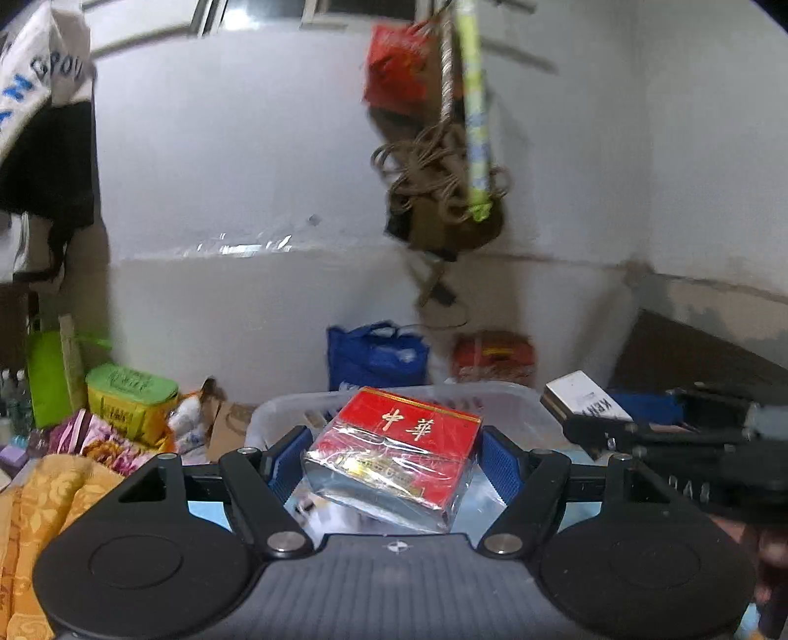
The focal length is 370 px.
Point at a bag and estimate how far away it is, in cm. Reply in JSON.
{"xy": [378, 356], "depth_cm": 90.6}
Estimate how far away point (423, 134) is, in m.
0.680
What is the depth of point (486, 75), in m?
0.829
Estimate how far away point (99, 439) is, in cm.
65.4
